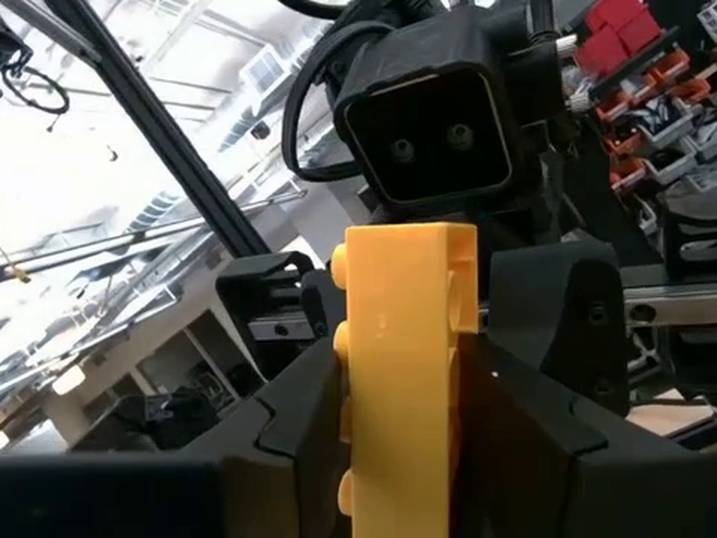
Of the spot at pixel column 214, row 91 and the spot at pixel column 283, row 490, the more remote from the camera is the spot at pixel column 214, row 91.
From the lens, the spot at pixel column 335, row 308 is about 0.16 m away.
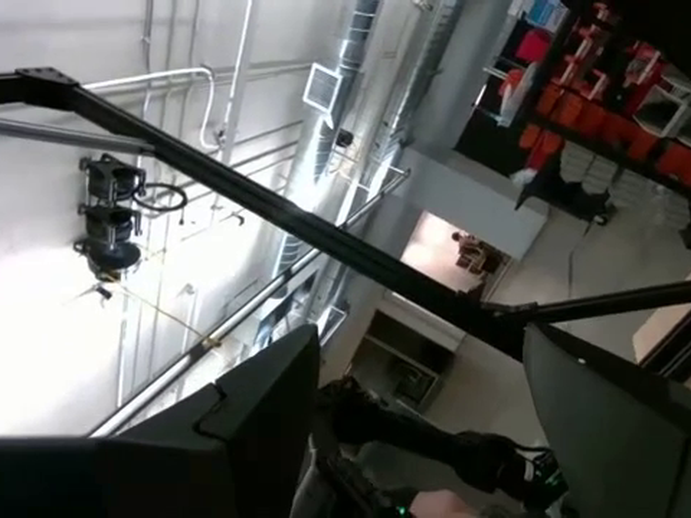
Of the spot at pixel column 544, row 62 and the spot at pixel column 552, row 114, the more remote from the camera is the spot at pixel column 552, row 114.
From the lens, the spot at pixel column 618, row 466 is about 0.07 m away.
